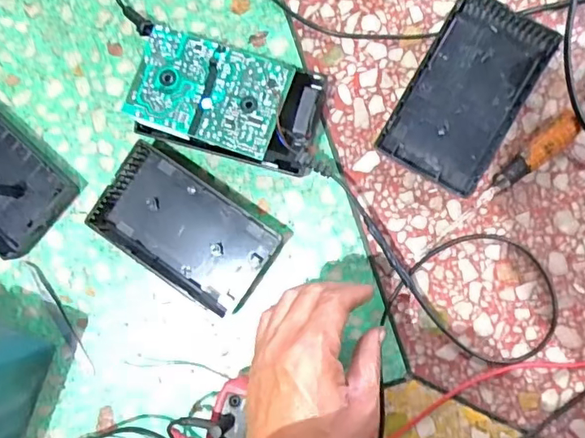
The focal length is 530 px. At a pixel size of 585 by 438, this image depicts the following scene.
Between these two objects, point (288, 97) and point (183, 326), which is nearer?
point (288, 97)

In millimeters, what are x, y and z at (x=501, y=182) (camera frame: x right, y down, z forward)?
(170, -30, 418)

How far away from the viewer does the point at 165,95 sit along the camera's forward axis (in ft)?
1.40

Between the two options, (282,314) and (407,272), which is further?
(407,272)

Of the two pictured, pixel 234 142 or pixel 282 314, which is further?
pixel 234 142

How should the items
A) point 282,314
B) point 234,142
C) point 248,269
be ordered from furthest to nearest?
1. point 248,269
2. point 234,142
3. point 282,314

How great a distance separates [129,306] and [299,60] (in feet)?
0.87

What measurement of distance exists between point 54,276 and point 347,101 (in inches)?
12.05

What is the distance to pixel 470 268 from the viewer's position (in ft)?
1.42

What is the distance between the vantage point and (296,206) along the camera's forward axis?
1.509ft

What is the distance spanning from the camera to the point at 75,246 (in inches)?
19.17

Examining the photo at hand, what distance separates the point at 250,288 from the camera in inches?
17.70

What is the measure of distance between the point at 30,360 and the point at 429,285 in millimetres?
344

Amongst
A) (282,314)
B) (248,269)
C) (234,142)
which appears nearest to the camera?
(282,314)

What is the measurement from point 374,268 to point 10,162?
346 mm

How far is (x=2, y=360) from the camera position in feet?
1.41

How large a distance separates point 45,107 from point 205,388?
29.6 cm

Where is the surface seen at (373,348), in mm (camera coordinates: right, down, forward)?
(54, 87, 349)

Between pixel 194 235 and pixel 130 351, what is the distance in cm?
11.8

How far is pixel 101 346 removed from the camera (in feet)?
1.57

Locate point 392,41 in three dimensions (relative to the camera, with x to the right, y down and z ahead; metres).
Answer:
(0.087, -0.153, 0.450)

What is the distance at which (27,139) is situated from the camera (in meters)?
0.49

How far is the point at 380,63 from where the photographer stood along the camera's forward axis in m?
0.45
